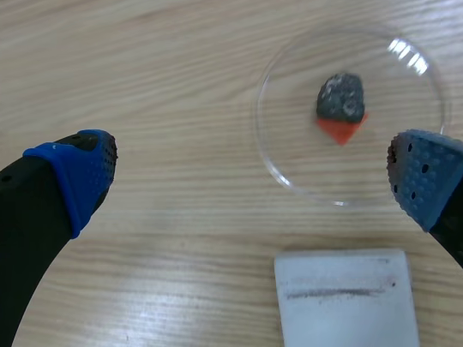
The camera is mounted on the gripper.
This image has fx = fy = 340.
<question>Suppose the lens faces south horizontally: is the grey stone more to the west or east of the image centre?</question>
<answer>west</answer>
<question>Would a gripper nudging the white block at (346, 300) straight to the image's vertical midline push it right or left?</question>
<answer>left</answer>
